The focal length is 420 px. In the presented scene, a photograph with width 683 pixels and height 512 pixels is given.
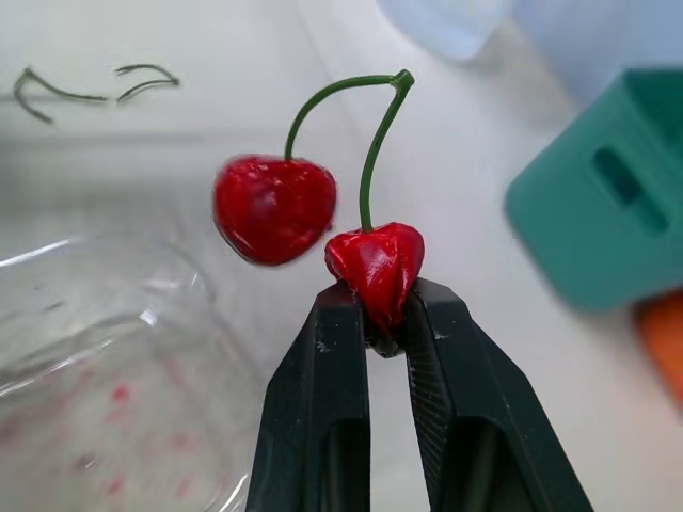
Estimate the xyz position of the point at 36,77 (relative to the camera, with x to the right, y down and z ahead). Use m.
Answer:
(-0.203, -0.120, 0.274)

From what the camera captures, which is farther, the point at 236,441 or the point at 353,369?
the point at 236,441

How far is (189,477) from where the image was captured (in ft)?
0.686

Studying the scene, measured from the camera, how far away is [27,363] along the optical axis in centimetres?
20.4

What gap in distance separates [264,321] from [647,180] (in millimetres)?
282

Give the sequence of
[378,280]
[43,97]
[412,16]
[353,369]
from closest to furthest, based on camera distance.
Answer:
[353,369] → [378,280] → [43,97] → [412,16]

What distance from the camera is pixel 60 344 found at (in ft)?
0.700

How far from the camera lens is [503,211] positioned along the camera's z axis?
39.6 centimetres

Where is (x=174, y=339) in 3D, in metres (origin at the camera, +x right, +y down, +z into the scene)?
(-0.095, 0.047, 0.235)

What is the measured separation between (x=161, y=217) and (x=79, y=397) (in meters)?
0.113

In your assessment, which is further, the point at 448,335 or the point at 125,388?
the point at 125,388

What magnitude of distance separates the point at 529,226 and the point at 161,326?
12.41 inches

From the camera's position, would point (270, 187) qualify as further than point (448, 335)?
Yes

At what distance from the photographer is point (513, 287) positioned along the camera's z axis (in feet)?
1.167

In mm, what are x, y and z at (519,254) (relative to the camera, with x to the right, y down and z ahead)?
(161, -3, 378)

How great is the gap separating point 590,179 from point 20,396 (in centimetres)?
38.8

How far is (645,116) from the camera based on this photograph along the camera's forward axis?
11.29 inches

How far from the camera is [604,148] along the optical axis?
306mm

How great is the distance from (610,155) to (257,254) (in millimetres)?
301

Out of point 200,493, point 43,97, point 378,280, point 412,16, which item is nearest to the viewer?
point 378,280

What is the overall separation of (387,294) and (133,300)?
19.9 centimetres

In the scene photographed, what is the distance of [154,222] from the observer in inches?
10.26

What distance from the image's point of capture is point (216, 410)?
0.227m
